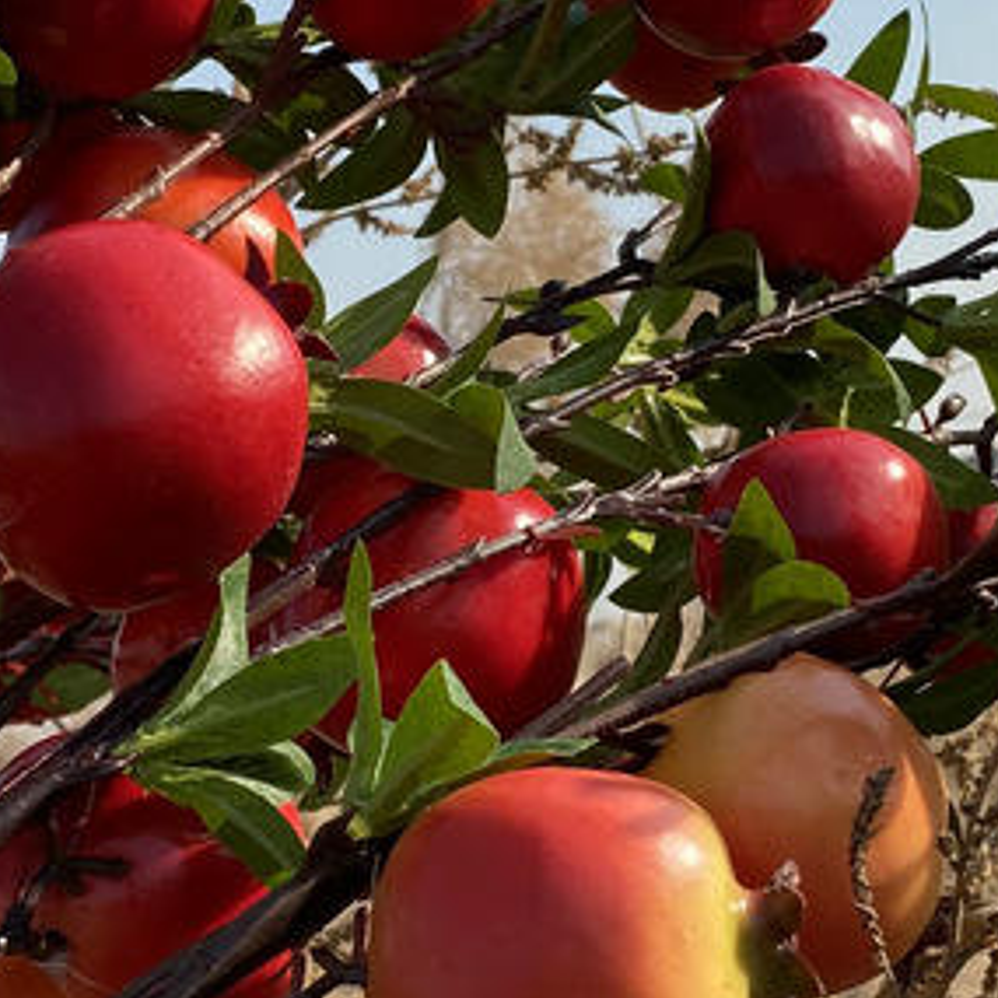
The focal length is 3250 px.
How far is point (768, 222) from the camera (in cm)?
49.0
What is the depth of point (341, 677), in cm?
40.7
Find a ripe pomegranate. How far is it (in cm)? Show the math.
Location: (569, 964)
Opposite edges: (369, 982), (786, 950)
Size in pixels = √((786 − 369)² + (982 − 950)²) = 418 px
True size ≈ 5.2 cm
Depth = focal length × true size ÷ size in pixels = 3250 × 5.2 ÷ 418 = 40.4 cm
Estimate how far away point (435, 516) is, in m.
0.466
